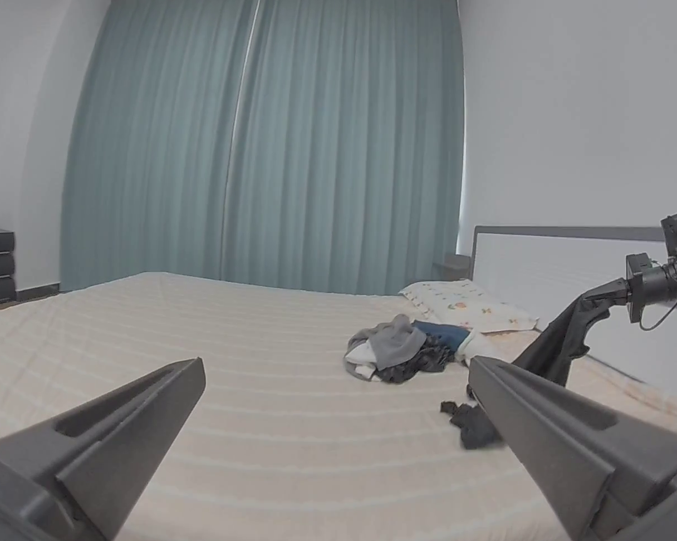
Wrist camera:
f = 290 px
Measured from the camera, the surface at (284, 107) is 185 cm away.
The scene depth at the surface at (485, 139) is 159 cm.
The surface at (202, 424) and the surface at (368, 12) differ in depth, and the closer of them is the surface at (202, 424).
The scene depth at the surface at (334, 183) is 195 cm.
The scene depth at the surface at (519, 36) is 106 cm.
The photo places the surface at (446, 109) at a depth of 187 cm.
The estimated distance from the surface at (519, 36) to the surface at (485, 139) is 66 cm.
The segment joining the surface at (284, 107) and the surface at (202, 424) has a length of 200 cm.
